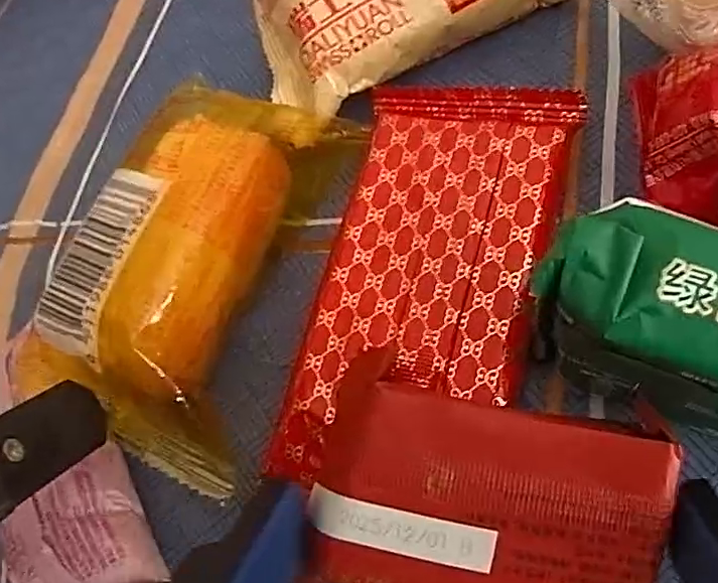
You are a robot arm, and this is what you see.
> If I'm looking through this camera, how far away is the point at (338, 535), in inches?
4.3 inches
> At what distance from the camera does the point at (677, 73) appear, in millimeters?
109 millimeters
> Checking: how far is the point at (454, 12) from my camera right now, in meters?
0.162 meters
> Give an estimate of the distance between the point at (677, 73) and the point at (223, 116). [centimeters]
10.8 centimeters
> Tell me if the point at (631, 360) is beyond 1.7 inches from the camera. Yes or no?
Yes
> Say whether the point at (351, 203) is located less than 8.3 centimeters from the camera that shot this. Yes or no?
No
